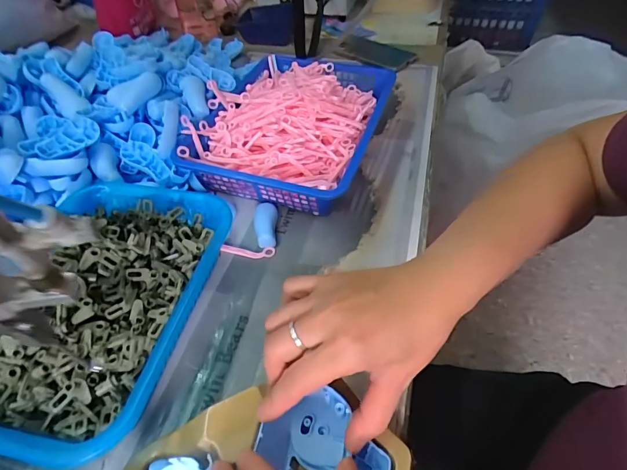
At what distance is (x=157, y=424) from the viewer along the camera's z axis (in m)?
0.320

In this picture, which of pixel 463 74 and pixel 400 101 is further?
pixel 463 74

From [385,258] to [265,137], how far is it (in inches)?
8.30

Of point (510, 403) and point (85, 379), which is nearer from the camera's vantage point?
point (85, 379)

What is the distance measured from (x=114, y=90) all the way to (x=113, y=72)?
31 mm

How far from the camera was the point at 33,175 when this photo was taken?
0.404 m

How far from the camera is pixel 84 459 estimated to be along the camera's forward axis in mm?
245

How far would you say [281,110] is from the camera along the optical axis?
19.70 inches

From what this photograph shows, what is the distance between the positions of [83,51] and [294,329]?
1.735 feet

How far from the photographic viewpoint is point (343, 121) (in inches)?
19.97

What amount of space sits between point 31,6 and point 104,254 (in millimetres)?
688

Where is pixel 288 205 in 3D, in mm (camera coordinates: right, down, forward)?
(-30, -36, 466)

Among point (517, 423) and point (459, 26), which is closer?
point (517, 423)

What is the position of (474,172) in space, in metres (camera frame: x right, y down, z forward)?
(0.349, -0.135, 0.843)

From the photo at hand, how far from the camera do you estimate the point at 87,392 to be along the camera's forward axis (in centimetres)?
29.1

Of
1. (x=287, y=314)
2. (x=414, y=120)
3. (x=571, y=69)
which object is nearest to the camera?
(x=287, y=314)

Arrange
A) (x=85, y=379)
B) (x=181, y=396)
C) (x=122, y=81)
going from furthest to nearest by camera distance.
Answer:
(x=122, y=81) → (x=181, y=396) → (x=85, y=379)

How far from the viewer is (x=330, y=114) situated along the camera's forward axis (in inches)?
19.80

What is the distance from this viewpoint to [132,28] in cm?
77.7

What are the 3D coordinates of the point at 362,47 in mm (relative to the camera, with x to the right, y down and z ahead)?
(99, -379, 788)

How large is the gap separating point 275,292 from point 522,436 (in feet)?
0.897

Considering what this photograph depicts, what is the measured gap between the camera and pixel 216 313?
1.258 feet

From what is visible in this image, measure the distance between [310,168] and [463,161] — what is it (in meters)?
0.484
